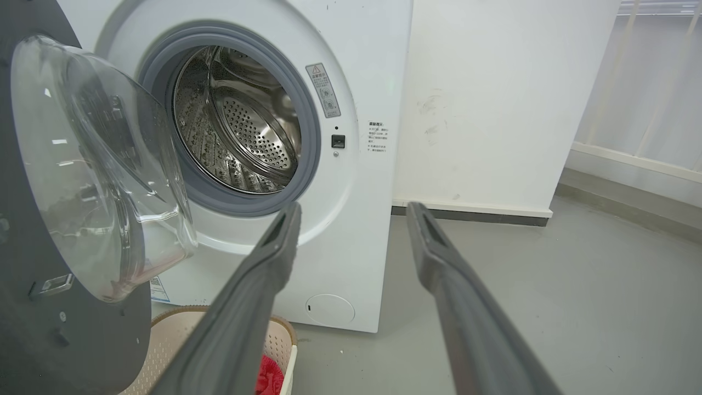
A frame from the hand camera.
Between the white wall located at (493, 99) and point (590, 83), what's the distance? About 300 mm.
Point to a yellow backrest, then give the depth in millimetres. No yellow backrest in this image.
